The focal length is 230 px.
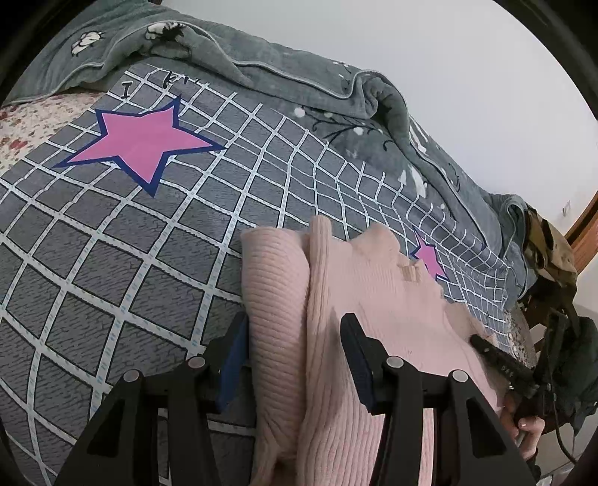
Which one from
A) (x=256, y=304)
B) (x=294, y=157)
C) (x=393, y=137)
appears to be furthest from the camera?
(x=393, y=137)

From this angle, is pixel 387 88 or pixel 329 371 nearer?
pixel 329 371

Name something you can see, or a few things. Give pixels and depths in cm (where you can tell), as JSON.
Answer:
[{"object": "floral sheet", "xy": [26, 120]}, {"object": "grey checked bedspread", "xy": [112, 262], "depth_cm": 10.3}, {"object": "small pink knitted sweater", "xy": [378, 292], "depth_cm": 18.5}]

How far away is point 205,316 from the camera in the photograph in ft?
0.39

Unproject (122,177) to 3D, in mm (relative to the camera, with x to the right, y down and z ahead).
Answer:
(-142, -68, 141)

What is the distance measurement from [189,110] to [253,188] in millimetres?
161

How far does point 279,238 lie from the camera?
0.14 metres

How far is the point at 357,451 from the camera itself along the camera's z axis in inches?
2.84

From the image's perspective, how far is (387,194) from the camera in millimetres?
388

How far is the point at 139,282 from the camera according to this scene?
10.7 centimetres

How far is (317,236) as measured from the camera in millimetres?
162

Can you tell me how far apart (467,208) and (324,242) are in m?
0.51

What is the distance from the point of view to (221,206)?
18.2 centimetres

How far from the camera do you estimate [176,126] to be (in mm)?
209

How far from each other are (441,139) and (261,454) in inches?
37.48

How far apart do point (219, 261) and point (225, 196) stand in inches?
2.96

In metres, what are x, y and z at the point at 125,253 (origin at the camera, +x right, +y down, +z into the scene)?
(-0.102, -0.004, 0.110)

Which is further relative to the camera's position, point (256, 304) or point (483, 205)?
point (483, 205)
